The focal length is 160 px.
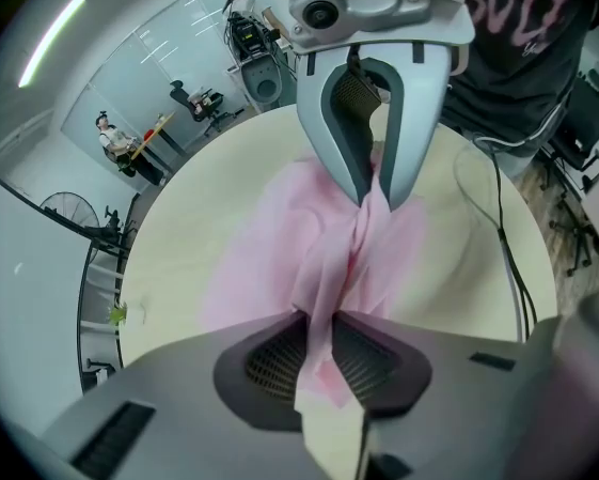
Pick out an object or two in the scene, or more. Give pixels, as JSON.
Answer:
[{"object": "pink cloth", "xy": [318, 353]}]

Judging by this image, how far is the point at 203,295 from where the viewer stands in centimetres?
22.2

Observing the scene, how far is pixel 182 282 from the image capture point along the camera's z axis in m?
0.255

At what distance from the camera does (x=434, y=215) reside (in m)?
0.149

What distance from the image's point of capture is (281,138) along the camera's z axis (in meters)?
0.297

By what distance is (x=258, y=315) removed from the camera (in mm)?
179

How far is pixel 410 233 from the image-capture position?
0.147 metres

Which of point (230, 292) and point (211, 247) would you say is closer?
point (230, 292)

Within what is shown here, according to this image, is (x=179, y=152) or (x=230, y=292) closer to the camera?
(x=230, y=292)

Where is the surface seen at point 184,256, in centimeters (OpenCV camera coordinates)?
(-21.9, 3.2, 27.4)

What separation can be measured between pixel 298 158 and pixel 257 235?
148 millimetres

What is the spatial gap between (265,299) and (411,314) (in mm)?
158

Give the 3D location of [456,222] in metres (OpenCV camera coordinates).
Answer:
(0.184, -0.018, 0.138)

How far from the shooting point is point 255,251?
206mm

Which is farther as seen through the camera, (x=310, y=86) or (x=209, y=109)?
(x=209, y=109)

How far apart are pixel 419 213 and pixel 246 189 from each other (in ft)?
0.872

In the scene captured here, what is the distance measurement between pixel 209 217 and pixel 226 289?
0.149 meters

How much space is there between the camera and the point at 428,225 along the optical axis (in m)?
0.149
